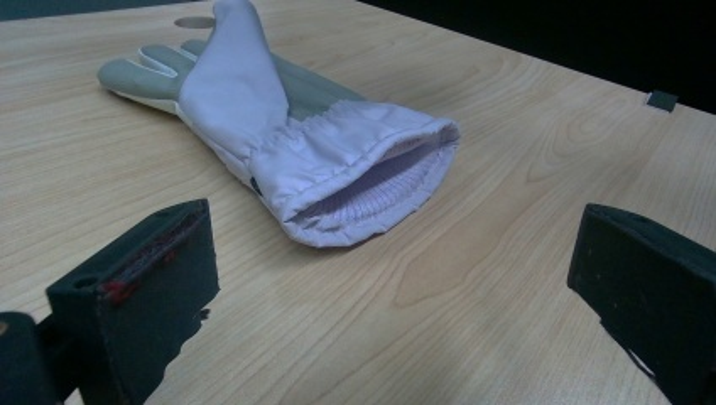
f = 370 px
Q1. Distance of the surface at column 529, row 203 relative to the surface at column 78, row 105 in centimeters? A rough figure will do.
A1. distance from the surface at column 78, row 105 to the surface at column 529, row 203 is roughly 30 cm

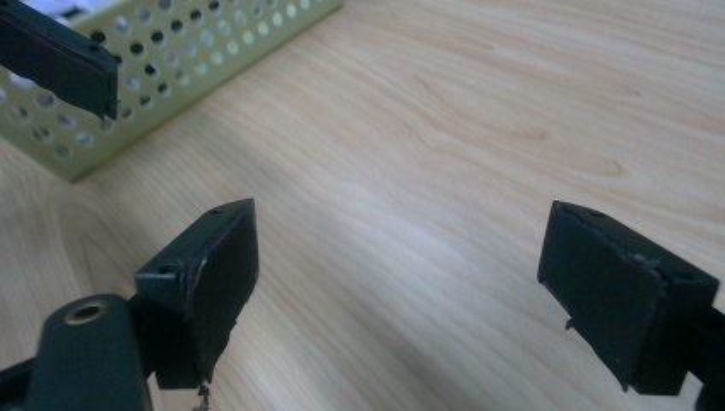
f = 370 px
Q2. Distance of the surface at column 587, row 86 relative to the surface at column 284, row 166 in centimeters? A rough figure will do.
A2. distance from the surface at column 284, row 166 to the surface at column 587, row 86 is roughly 20 cm

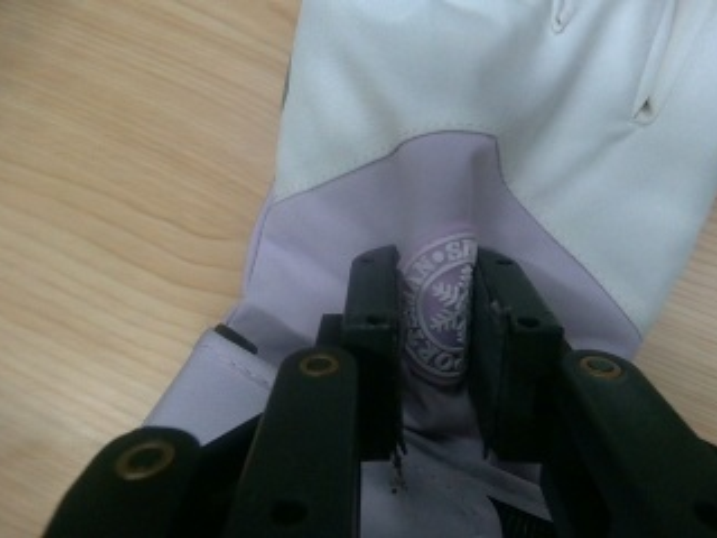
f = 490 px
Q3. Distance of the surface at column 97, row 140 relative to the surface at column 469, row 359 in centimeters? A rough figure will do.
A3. distance from the surface at column 469, row 359 to the surface at column 97, row 140 is roughly 17 cm

